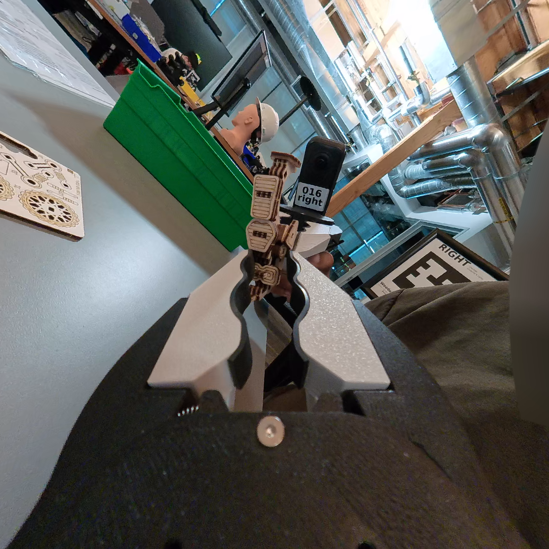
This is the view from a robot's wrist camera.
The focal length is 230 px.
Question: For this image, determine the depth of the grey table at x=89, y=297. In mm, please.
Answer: It's roughly 153 mm from the lens.

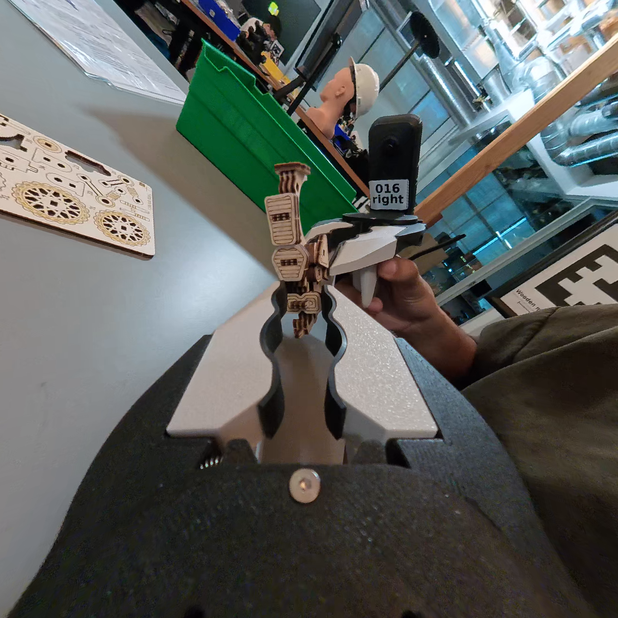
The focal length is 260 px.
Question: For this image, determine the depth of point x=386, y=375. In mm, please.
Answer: It's roughly 79 mm from the lens.

